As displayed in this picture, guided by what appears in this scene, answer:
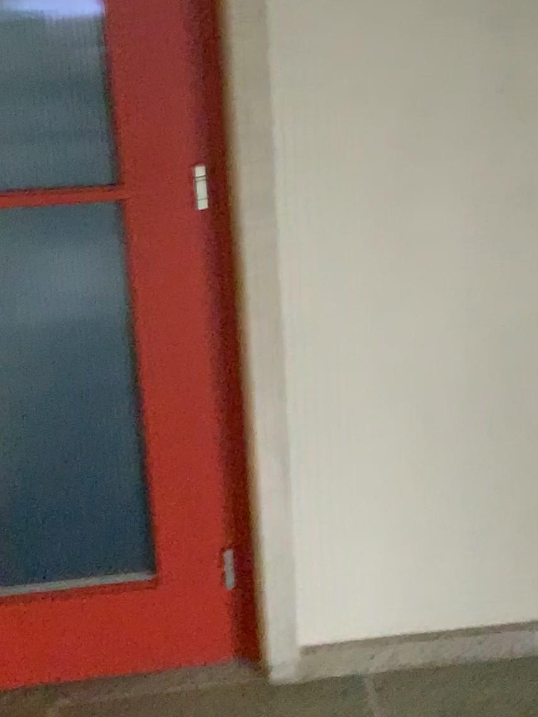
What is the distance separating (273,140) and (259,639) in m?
1.10

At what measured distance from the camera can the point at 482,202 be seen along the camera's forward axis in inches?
78.7

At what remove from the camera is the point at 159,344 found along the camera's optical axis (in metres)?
2.09

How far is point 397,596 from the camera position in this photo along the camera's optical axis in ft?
7.49

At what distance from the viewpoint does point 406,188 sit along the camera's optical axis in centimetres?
197

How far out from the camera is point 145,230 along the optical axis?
6.58 feet

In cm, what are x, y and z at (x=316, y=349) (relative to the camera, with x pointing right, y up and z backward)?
(10, 2, -207)

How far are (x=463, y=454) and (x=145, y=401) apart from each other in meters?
0.69

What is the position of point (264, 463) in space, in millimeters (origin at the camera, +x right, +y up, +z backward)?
(-9, -217, -2120)

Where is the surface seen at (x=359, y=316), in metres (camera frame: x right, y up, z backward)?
(0.18, 0.09, -2.06)

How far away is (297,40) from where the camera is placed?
186 cm

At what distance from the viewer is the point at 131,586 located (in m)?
2.27

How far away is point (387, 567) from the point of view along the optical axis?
2255 millimetres

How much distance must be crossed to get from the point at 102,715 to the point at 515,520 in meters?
0.98

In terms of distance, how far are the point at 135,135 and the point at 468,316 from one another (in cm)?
77

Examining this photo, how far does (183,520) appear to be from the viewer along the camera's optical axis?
2232 millimetres
